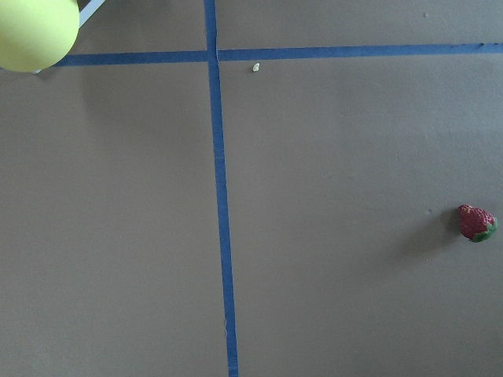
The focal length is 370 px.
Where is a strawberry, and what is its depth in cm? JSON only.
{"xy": [479, 224], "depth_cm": 34.4}
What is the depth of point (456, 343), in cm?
38.2
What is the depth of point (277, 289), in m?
0.359
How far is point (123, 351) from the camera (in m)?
0.351
